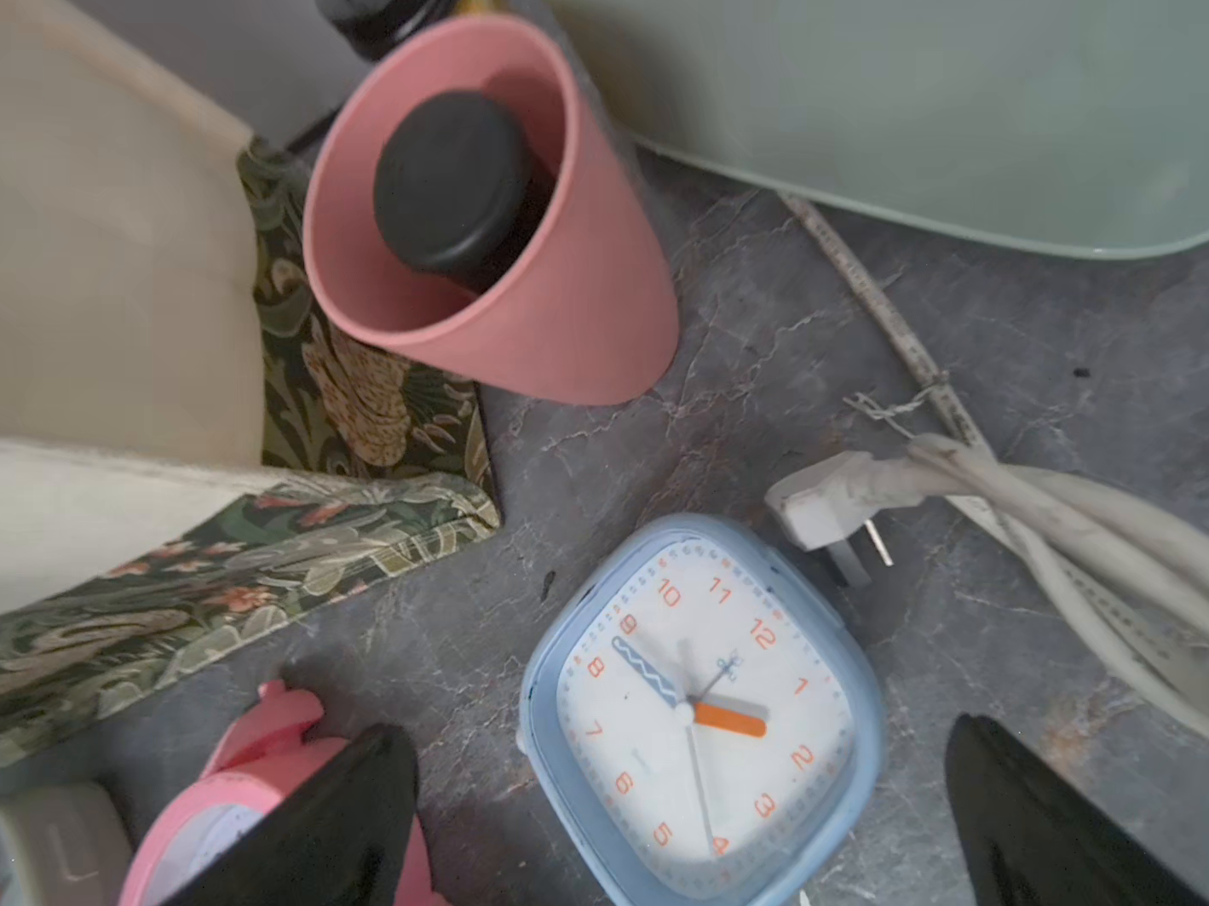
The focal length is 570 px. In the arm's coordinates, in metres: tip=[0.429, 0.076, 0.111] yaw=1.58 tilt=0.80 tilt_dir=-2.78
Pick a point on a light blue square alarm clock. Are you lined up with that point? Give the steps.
Light blue square alarm clock: pixel (703, 728)
Going straight down, the gripper lands at: (773, 686)
Error right in the image ≈ -0.021 m
Error up in the image ≈ -0.012 m
Image right, in the arm's axes = (cos(yaw), sin(yaw)) = (cos(1.58), sin(1.58)) = (-0.009, 1.000)
Image up, in the arm's axes = (-sin(yaw), cos(yaw)) = (-1.000, -0.009)
Move = error right × image right + error up × image up = -0.021 × (-0.009, 1.000) + (-0.012) × (-1.000, -0.009) = (0.012, -0.021) m
Target = tip + move = (0.429, 0.076) + (0.012, -0.021) = (0.441, 0.055) m
Length of the move = √(0.012² + (-0.021)²) = 0.024 m
Lined up (within 0.02 m)? 0.024 ≥ 0.02, so no
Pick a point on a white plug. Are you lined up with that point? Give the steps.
White plug: pixel (818, 507)
Going straight down, the gripper lands at: (773, 686)
Error right in the image ≈ 0.016 m
Error up in the image ≈ 0.045 m
Image right, in the arm's axes = (cos(yaw), sin(yaw)) = (cos(1.58), sin(1.58)) = (-0.009, 1.000)
Image up, in the arm's axes = (-sin(yaw), cos(yaw)) = (-1.000, -0.009)
Move = error right × image right + error up × image up = 0.016 × (-0.009, 1.000) + 0.045 × (-1.000, -0.009) = (-0.045, 0.016) m
Target = tip + move = (0.429, 0.076) + (-0.045, 0.016) = (0.384, 0.092) m
Length of the move = √((-0.045)² + 0.016²) = 0.048 m
Lined up (within 0.02 m)? 0.048 ≥ 0.02, so no
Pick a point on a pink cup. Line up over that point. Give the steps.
Pink cup: pixel (588, 312)
Going straight down, the gripper lands at: (773, 686)
Error right in the image ≈ -0.032 m
Error up in the image ≈ 0.087 m
Image right, in the arm's axes = (cos(yaw), sin(yaw)) = (cos(1.58), sin(1.58)) = (-0.009, 1.000)
Image up, in the arm's axes = (-sin(yaw), cos(yaw)) = (-1.000, -0.009)
Move = error right × image right + error up × image up = -0.032 × (-0.009, 1.000) + 0.087 × (-1.000, -0.009) = (-0.087, -0.033) m
Target = tip + move = (0.429, 0.076) + (-0.087, -0.033) = (0.342, 0.043) m
Length of the move = √((-0.087)² + (-0.033)²) = 0.093 m
Lined up already (within 0.02 m)? 0.093 ≥ 0.02, so no
